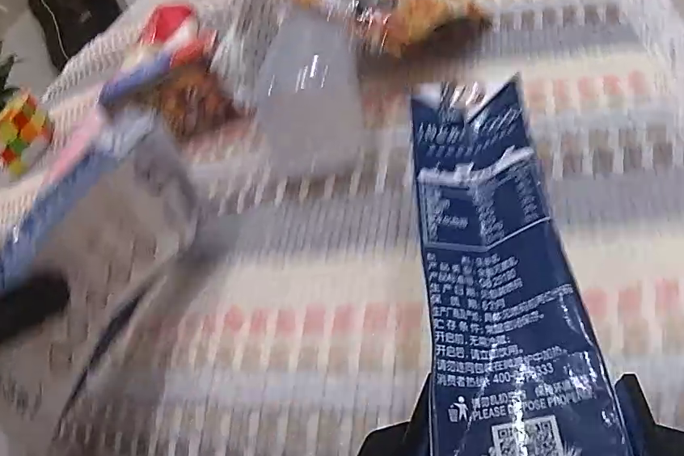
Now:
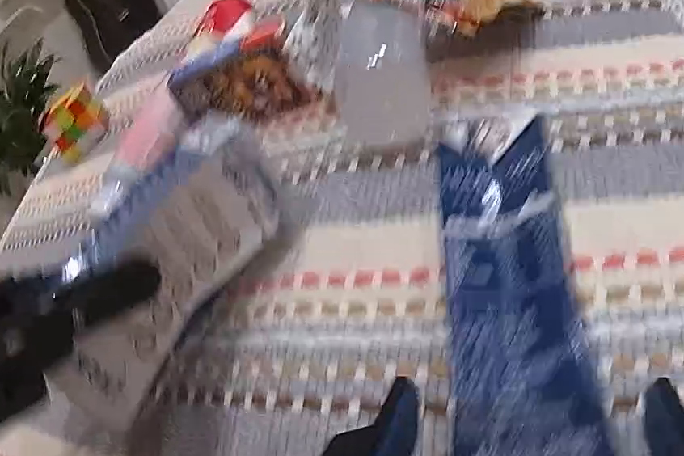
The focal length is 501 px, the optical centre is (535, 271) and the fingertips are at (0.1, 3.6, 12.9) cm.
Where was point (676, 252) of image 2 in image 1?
[628, 293]
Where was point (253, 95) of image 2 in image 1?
[185, 110]
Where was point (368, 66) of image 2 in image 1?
[297, 81]
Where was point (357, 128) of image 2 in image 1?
[283, 153]
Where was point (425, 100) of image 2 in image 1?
[356, 118]
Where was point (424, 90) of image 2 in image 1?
[355, 107]
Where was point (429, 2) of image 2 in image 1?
[362, 11]
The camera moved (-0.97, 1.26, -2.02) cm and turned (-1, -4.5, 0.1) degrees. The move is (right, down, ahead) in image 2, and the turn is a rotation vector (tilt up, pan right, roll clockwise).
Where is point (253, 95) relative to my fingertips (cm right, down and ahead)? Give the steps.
Match in image 1: (185, 110)
Lens distortion: too large to triangulate
Depth: about 26.2 cm
Right of the camera: about -17.6 cm
Down from the camera: about -11.0 cm
From the fingertips = (right, down, depth) - fingertips = (-17.6, -11.0, 26.2) - (0.1, 3.6, 12.9) = (-17.7, -14.6, 13.3) cm
Between the fingers? no
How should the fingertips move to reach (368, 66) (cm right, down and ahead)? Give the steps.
Match in image 1: (297, 81)
Lens distortion: too large to triangulate
Depth: about 20.7 cm
Right of the camera: about -7.7 cm
Down from the camera: about -9.4 cm
From the fingertips = (right, down, depth) - fingertips = (-7.7, -9.4, 20.7) - (0.1, 3.6, 12.9) = (-7.8, -13.0, 7.8) cm
Between the fingers? no
